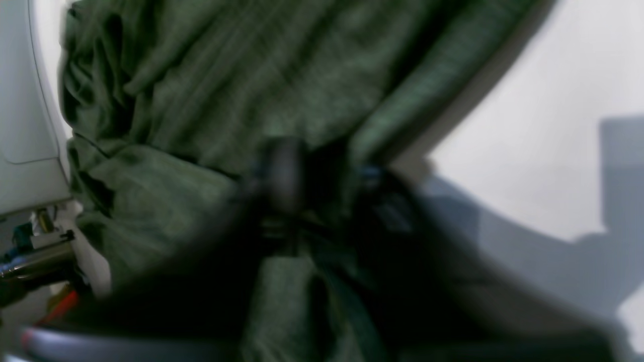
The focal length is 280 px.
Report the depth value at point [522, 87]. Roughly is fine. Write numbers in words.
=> seven centimetres
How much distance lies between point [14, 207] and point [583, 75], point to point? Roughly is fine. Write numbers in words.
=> eighty-six centimetres
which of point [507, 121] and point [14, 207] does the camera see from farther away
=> point [14, 207]
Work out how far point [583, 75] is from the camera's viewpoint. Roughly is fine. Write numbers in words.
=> seven centimetres
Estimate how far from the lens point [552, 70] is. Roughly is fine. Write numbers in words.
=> seven centimetres
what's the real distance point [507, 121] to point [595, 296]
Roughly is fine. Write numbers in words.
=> five centimetres
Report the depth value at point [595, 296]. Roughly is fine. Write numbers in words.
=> seven centimetres
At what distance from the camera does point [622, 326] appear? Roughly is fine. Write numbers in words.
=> seven centimetres
